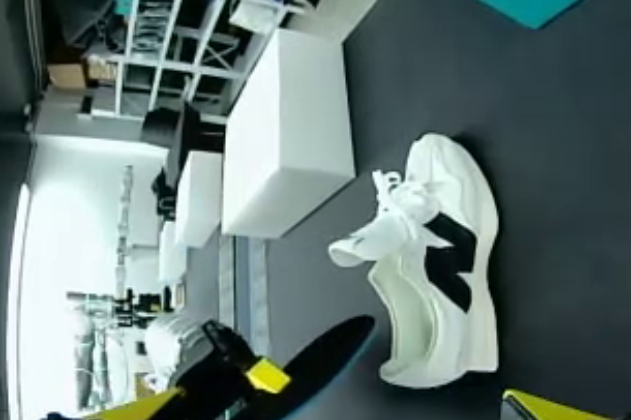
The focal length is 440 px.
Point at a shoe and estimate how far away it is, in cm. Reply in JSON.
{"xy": [427, 243], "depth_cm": 43.8}
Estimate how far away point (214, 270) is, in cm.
174.0
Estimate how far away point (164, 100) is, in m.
4.479
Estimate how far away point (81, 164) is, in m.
4.309
